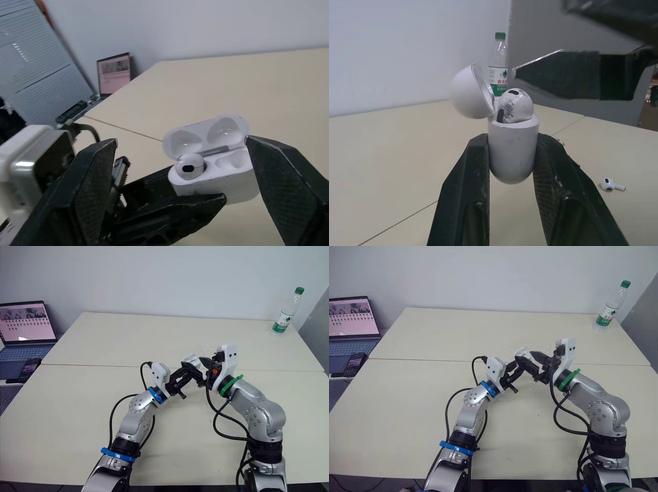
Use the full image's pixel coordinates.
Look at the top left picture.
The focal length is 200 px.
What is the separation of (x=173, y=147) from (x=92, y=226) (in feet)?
0.233

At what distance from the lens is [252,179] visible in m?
0.106

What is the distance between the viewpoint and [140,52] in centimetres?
89.7

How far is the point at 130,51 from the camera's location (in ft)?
3.056

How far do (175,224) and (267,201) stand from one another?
0.053 meters

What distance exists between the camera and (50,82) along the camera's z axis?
4.169 feet

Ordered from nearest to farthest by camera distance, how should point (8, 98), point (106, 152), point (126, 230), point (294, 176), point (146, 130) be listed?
point (294, 176), point (106, 152), point (126, 230), point (146, 130), point (8, 98)

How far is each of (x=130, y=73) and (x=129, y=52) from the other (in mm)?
101

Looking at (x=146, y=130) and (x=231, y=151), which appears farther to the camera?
(x=146, y=130)

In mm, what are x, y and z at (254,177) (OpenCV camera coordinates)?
(47, 28, 105)

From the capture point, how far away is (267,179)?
80 mm

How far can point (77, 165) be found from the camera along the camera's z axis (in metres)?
0.069

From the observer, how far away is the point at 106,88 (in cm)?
109.7

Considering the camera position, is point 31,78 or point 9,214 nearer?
point 9,214

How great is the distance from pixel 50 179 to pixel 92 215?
2.49 inches

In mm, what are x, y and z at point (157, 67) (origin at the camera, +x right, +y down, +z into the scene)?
(-33, -225, 800)

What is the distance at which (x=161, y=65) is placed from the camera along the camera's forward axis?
806mm
